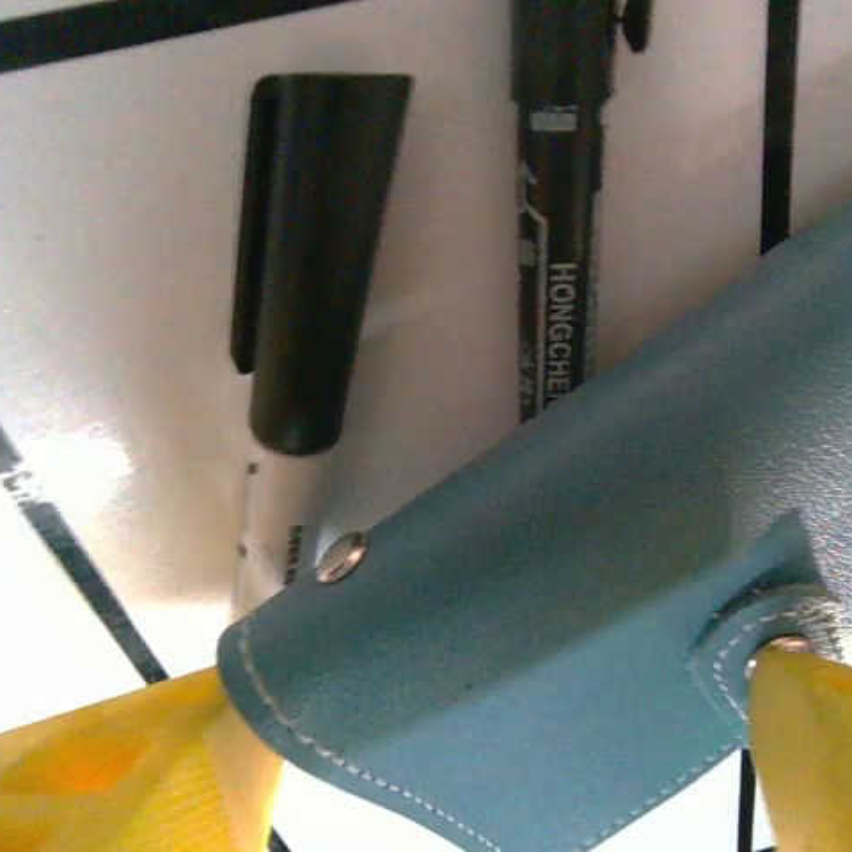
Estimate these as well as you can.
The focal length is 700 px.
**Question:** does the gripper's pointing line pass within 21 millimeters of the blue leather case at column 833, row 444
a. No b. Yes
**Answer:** a

